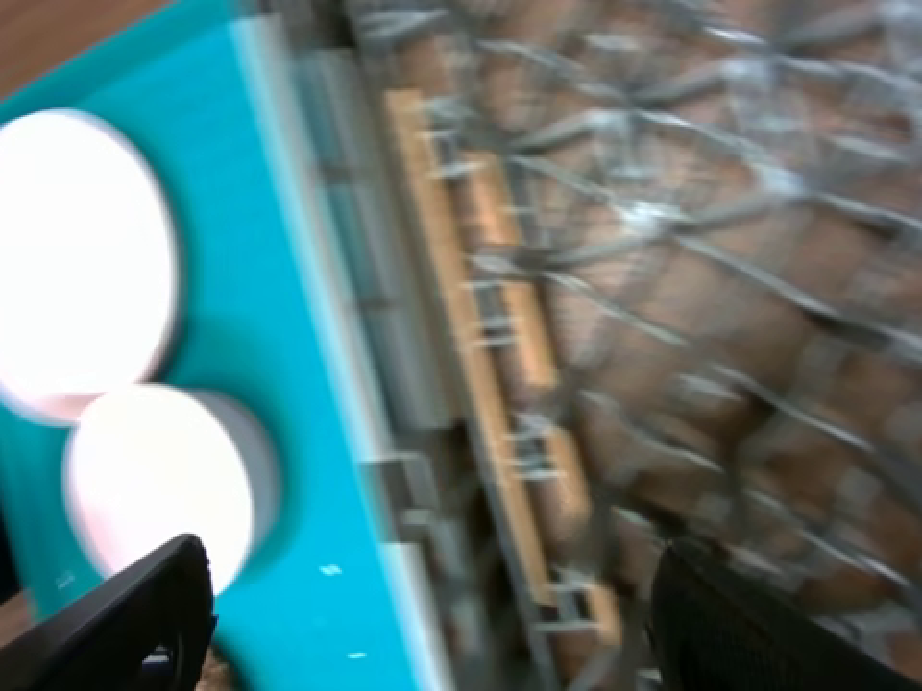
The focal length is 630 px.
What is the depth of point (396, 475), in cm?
22.3
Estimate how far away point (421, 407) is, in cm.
24.8
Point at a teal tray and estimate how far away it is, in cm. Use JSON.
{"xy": [175, 79], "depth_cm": 34.9}
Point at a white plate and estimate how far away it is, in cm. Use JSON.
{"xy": [60, 252], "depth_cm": 39.2}
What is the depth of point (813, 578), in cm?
25.1
